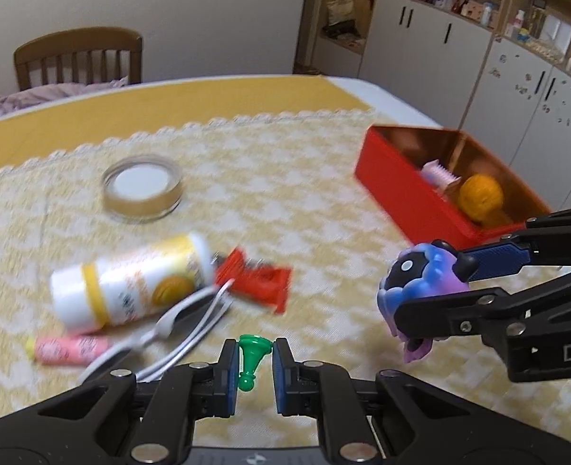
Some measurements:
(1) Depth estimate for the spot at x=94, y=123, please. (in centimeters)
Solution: Approximately 41.6 cm.
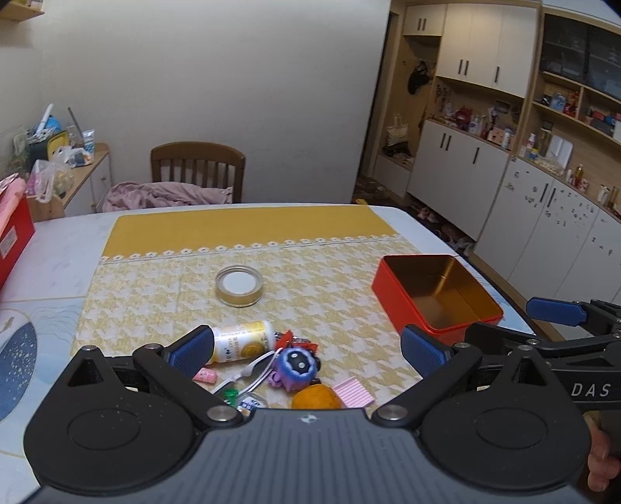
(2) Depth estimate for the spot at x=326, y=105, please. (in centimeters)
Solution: Approximately 128.7 cm.
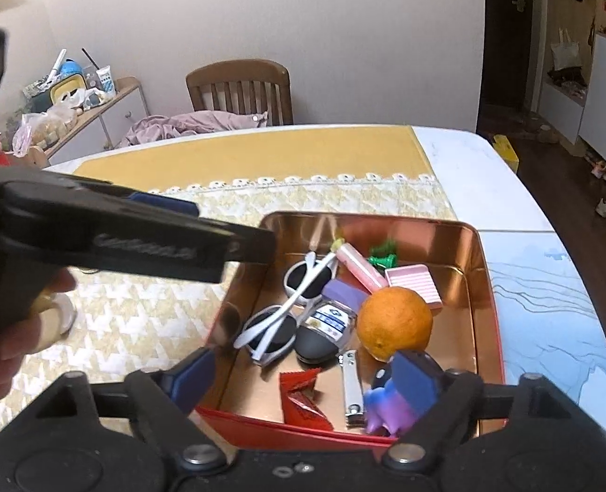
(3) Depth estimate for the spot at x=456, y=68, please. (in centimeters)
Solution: Approximately 105.7 cm.
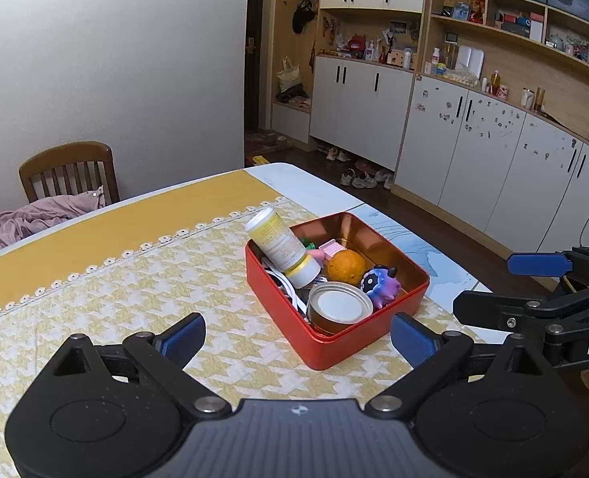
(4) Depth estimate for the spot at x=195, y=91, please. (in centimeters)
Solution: Approximately 116.1 cm.
